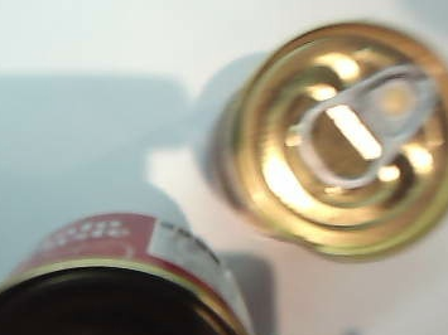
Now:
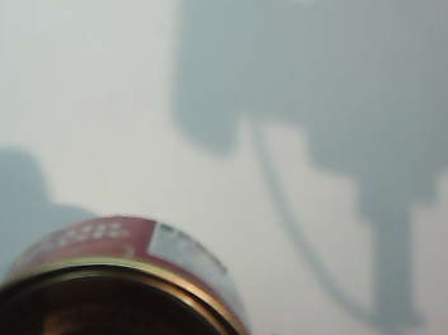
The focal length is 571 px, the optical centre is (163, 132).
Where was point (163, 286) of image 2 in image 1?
moved
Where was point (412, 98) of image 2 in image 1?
out of view
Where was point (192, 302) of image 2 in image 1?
moved
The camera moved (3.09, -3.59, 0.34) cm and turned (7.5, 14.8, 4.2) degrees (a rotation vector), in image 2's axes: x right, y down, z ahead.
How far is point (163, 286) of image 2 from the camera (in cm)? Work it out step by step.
Match in image 1: it moved, so can't triangulate
Estimated depth ≈ 8.3 cm
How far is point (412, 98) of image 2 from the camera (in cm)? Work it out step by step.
Match in image 1: out of view, so can't triangulate
Estimated depth ≈ 25.6 cm
